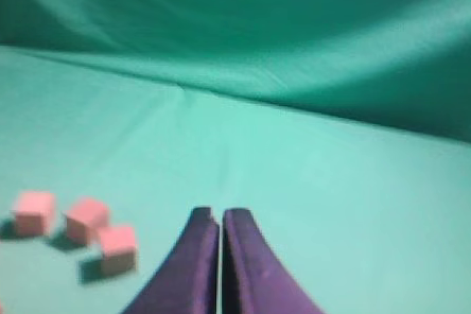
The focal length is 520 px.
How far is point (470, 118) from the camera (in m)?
0.703
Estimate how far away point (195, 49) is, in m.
0.817
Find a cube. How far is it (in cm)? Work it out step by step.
Position in the image: (88, 214)
Endpoints: (67, 237), (103, 203)
Size in pixels = √((103 − 67)² + (237 − 203)²) = 50 px
True size ≈ 4.5 cm
Distance = focal length × true size / size in pixels = 520 × 4.5 / 50 = 46.8 cm
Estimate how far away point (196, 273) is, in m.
0.087
